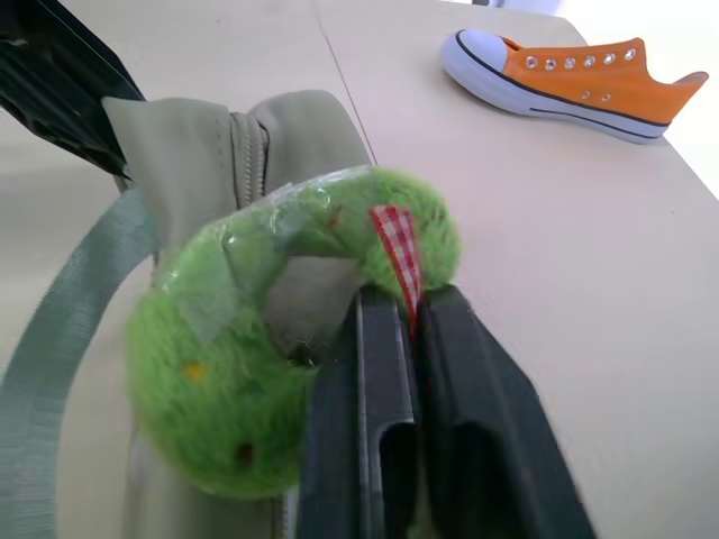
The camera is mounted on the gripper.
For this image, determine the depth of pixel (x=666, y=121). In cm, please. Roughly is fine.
About 48 cm.
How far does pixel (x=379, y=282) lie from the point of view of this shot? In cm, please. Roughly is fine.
Somewhere near 9 cm.
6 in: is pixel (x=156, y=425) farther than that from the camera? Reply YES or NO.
NO.
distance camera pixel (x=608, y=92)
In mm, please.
Depth: 459 mm.
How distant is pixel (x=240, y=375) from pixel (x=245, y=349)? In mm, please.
Estimated: 5 mm.
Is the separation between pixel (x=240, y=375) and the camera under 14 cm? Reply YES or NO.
YES.
